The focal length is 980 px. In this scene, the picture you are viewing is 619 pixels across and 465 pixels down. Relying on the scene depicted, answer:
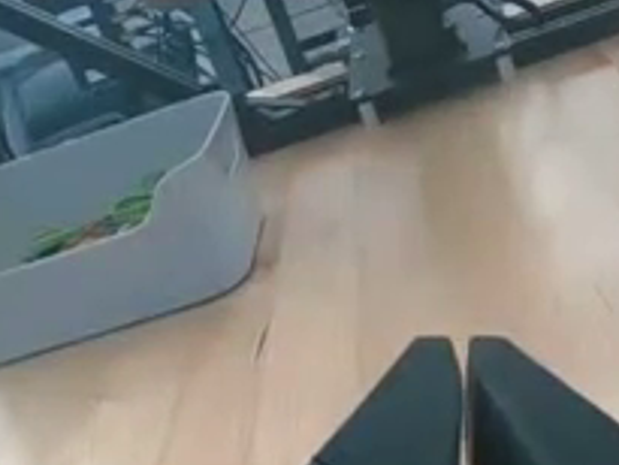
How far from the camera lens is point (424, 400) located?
8.8 cm

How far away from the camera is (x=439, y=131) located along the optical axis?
0.676 meters

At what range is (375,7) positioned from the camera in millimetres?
725

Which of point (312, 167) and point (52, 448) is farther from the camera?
point (312, 167)

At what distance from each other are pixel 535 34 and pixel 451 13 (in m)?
0.065

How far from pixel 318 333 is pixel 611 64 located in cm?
31.8

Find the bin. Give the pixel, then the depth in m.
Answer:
(122, 270), 0.552 m

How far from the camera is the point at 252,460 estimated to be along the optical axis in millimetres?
415

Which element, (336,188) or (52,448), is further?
(336,188)

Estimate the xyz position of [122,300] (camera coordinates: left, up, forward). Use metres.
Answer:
(0.104, -0.038, 0.562)

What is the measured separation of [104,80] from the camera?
2.472 ft

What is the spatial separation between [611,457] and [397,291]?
42.3 centimetres

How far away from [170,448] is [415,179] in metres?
0.247

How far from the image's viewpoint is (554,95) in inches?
25.79

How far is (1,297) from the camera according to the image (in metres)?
0.564

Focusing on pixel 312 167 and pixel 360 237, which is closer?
pixel 360 237

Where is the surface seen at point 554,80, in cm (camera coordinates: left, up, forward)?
(-17.1, 10.6, 67.9)

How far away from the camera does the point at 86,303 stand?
22.21 inches
